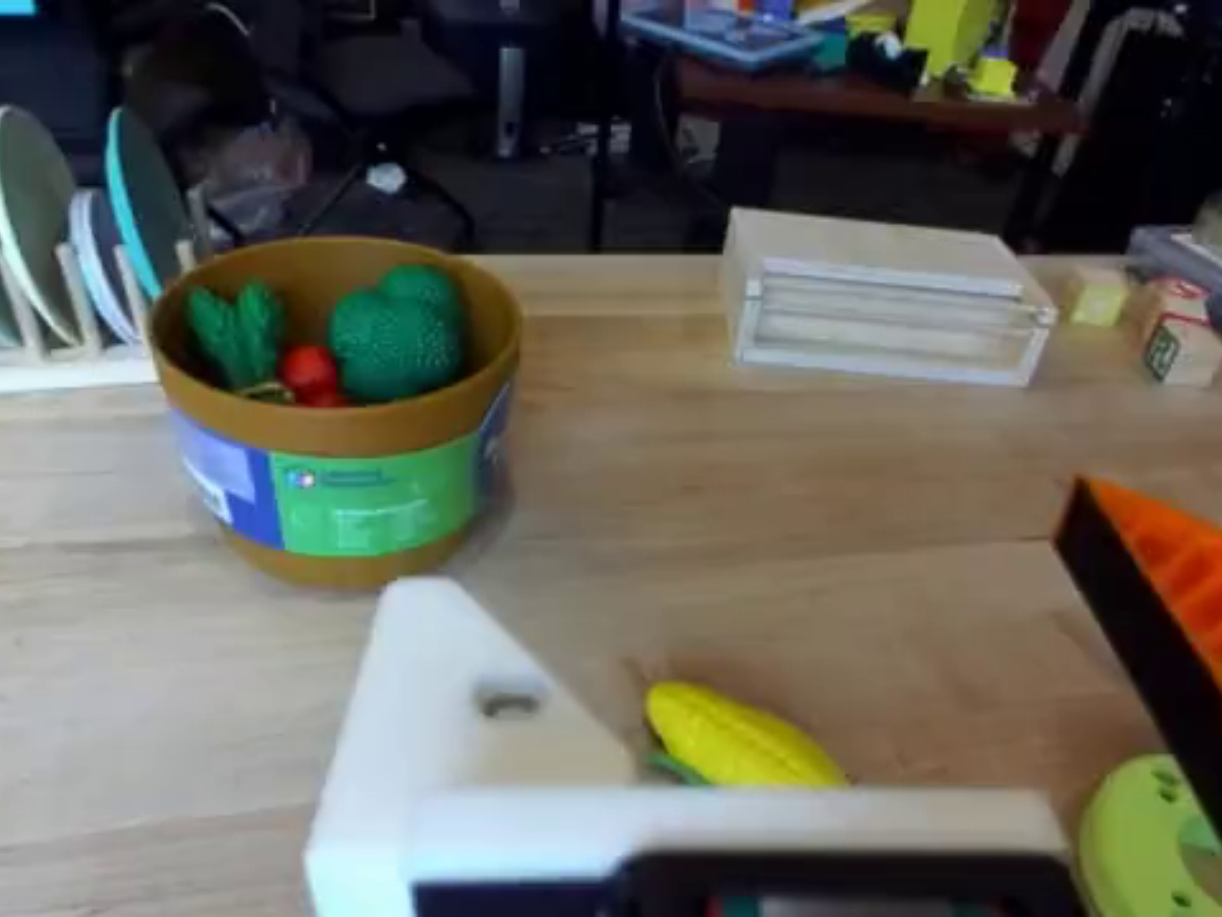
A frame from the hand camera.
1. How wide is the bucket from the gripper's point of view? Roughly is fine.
5 inches.
